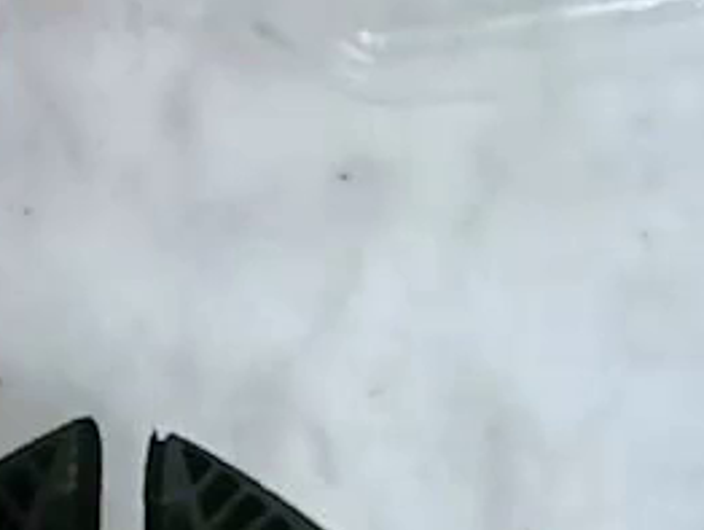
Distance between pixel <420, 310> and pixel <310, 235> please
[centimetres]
1.9 centimeters.
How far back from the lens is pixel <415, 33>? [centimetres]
17.8 centimeters.
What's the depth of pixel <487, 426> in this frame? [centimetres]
17.7 centimeters.
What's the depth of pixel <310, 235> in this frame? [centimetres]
17.5 centimeters.
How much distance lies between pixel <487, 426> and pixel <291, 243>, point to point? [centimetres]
3.8 centimeters.
